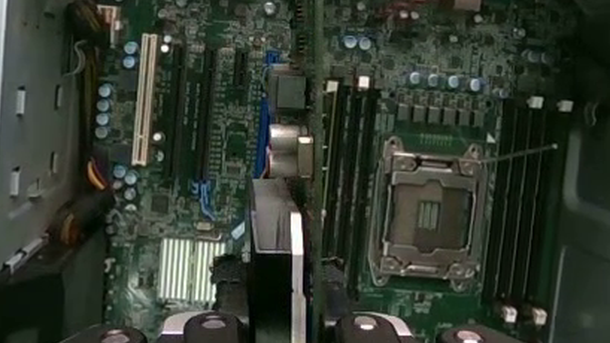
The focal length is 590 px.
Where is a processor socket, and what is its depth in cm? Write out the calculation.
Location: (428, 209)
Endpoints: (422, 275), (432, 155)
Apparent span = sqrt((432 - 422)^2 + (275 - 155)^2) = 120 px
Real span: about 8.3 cm
Distance = focal length * real span / apparent span = 590 * 8.3 / 120 = 40.8 cm
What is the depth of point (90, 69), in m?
0.372
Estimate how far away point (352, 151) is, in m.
0.396
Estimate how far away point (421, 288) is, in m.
0.403
